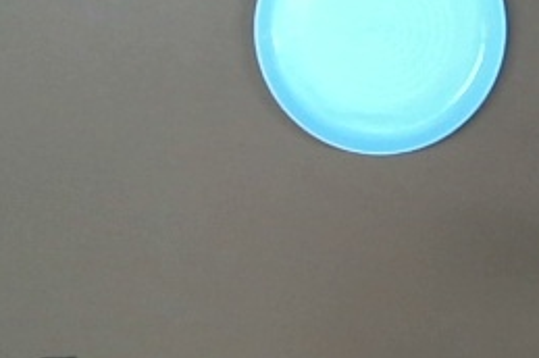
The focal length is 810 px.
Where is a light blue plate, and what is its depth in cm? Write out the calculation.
Pixel: (377, 9)
Opposite edges: (254, 28), (504, 28)
Span in the image = 504 - 254 = 250 px
Real span ≈ 18.6 cm
Distance from the camera = focal length × real span / span in the image = 810 × 18.6 / 250 = 60.3 cm
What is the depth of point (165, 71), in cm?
62.6
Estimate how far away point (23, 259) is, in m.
0.65
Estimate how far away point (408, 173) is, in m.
0.63
